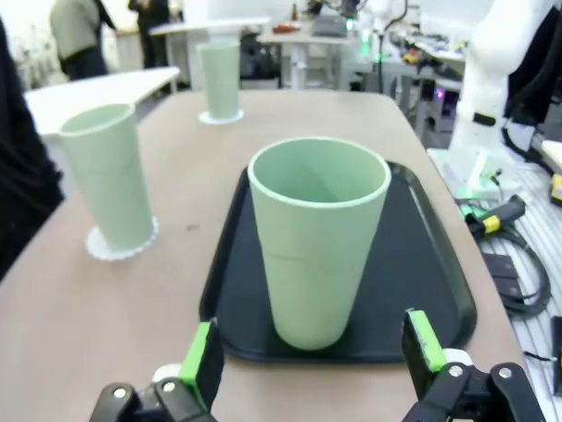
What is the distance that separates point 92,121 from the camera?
33.1 cm

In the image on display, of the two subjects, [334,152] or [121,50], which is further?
[121,50]

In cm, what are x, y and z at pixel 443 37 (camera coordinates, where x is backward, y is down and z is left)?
(-210.7, -131.6, -122.5)

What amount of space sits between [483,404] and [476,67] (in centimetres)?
71.3

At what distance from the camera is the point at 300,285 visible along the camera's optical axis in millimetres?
212

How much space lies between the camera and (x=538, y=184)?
746 millimetres

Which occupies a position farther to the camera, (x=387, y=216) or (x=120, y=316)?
(x=387, y=216)

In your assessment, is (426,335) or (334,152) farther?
(334,152)

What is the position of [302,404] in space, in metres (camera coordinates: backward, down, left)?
(-0.232, 0.151, -0.016)

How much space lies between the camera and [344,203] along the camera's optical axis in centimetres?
16.9

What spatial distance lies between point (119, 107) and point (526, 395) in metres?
0.40

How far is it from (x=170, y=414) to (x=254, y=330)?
212 mm

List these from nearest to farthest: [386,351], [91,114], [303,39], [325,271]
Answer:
[325,271]
[386,351]
[91,114]
[303,39]

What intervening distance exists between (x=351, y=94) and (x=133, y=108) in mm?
628

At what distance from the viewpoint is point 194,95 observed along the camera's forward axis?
0.85 m

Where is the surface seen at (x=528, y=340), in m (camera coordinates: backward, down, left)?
(-0.394, 0.201, -0.382)

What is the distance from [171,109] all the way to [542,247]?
90.3cm

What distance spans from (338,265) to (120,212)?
0.837 ft

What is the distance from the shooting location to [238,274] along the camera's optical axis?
34.3 centimetres

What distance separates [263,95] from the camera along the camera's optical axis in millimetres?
823

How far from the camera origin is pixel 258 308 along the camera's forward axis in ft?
1.01

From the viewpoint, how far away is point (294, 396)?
0.24 meters

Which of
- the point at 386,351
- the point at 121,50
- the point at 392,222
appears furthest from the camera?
the point at 121,50
